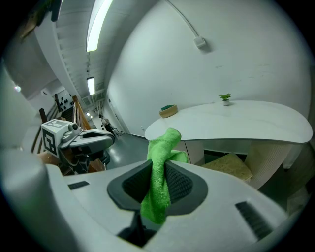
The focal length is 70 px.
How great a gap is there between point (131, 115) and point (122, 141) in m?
1.418

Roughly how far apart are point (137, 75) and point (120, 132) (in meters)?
3.683

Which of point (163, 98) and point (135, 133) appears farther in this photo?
point (135, 133)

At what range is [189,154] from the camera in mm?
562

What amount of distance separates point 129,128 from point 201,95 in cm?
264.4

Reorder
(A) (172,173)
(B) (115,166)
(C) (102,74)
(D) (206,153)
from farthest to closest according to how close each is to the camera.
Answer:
(C) (102,74)
(B) (115,166)
(D) (206,153)
(A) (172,173)

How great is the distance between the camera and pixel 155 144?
0.392 ft

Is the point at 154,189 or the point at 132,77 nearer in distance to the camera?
the point at 154,189

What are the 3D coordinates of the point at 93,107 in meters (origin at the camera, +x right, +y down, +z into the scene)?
(-3.927, -0.995, 3.567)

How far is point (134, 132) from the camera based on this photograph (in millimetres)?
2634

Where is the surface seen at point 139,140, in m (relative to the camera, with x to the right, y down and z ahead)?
(-0.644, 0.554, 2.398)

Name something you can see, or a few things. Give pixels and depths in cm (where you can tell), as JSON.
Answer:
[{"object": "cloth", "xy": [164, 148], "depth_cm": 11.0}, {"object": "tabletop", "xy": [236, 123]}]

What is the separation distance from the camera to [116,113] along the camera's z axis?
306.4 cm

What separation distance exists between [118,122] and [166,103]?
3.457 m

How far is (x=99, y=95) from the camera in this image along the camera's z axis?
317.6 cm

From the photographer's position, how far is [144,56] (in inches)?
32.72

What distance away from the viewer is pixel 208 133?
1.046 ft

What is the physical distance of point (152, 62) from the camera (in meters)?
0.827
